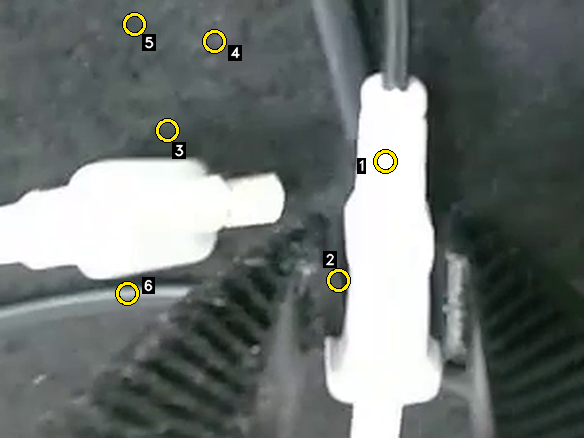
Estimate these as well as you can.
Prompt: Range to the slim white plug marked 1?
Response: Its depth is about 4.1 inches.

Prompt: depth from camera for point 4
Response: Maybe 4.5 inches.

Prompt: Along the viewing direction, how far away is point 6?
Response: 5.5 inches from the camera.

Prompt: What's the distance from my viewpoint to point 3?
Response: I'd say 4.9 inches.

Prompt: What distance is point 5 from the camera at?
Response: 4.5 inches or so.

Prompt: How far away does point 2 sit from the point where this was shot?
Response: Somewhere near 4.7 inches.

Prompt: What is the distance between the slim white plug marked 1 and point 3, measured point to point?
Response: Just about 1.3 inches.

